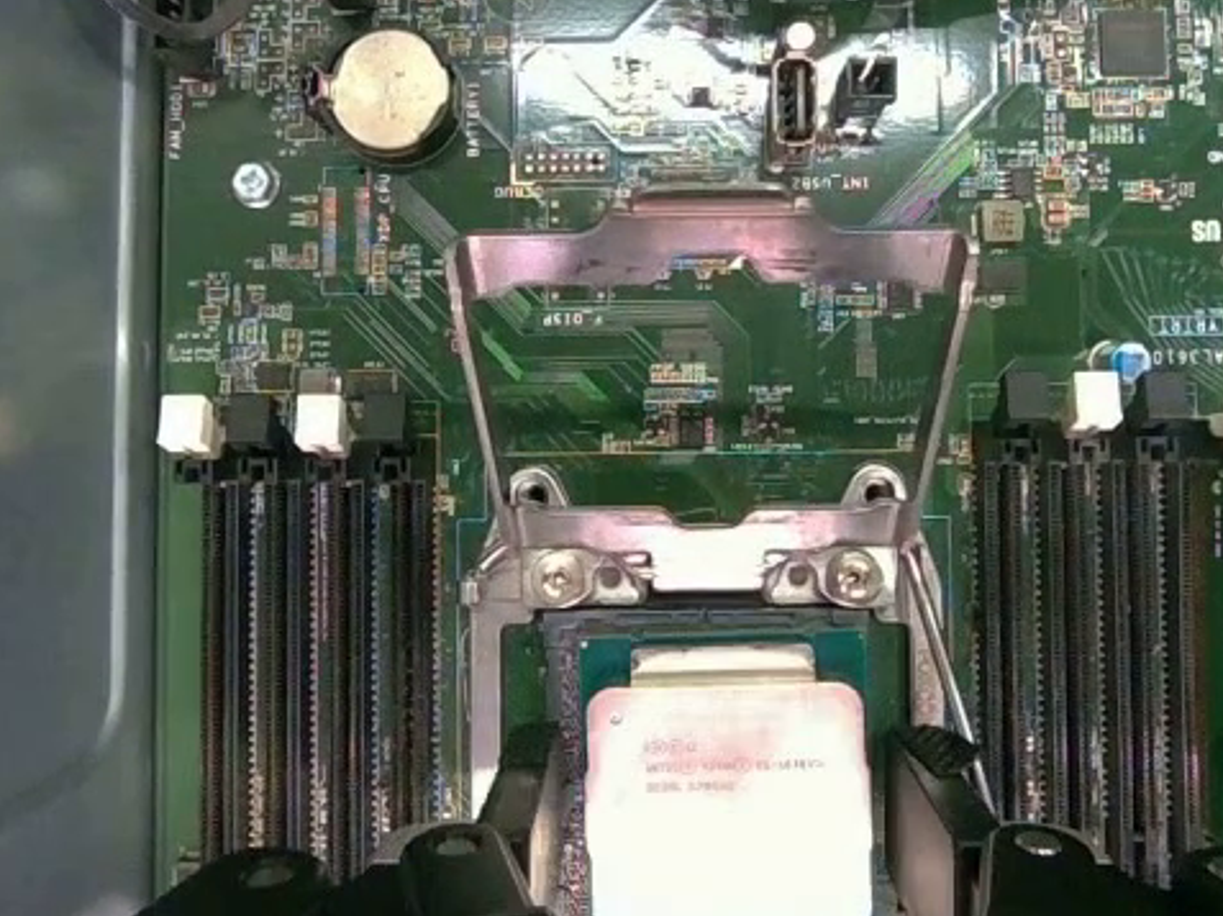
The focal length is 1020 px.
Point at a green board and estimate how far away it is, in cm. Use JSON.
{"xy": [1073, 93], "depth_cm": 16.8}
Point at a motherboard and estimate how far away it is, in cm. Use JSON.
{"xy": [1203, 150], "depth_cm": 16.7}
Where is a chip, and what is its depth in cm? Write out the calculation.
Location: (1129, 34)
Opposite edges: (1098, 43), (1165, 43)
Size in the image = 1165 - 1098 = 67 px
Actual size ≈ 1.1 cm
Depth = focal length * actual size / size in the image = 1020 * 1.1 / 67 = 16.7 cm
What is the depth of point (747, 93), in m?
0.169
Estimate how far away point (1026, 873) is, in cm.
10.0
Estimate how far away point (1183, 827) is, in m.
0.158
